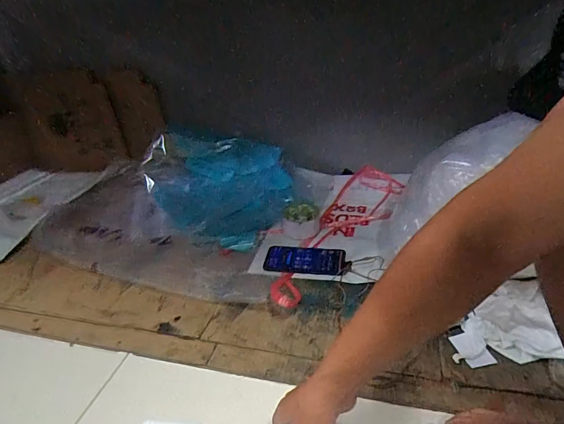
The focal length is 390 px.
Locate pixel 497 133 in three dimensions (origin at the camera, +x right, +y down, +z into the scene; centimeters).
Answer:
(32.1, -11.6, 58.9)

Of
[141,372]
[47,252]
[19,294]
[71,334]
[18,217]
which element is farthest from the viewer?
[18,217]

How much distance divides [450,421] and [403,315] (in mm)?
249

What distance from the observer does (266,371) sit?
59.3 cm

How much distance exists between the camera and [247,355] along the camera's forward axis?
620mm

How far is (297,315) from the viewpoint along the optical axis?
0.681 metres

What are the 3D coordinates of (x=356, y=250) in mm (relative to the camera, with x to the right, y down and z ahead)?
(153, 80, 808)

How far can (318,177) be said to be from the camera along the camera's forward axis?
1.062 metres

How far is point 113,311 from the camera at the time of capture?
722 millimetres

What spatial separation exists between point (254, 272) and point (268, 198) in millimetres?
244

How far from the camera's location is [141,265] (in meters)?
0.837

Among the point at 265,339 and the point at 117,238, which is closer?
the point at 265,339

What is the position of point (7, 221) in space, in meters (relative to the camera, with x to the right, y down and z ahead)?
(-0.664, 0.022, 0.956)

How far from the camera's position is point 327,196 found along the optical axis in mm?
1008

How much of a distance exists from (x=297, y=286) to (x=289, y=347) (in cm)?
13.3

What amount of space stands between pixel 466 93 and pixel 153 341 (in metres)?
0.860

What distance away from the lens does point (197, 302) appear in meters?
0.723

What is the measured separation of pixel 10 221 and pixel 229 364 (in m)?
0.710

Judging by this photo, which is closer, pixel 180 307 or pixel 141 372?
pixel 141 372

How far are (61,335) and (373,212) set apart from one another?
68.7 cm

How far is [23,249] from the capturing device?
2.879ft

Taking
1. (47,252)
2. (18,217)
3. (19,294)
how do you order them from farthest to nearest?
(18,217)
(47,252)
(19,294)

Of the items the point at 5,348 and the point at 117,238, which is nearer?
the point at 5,348
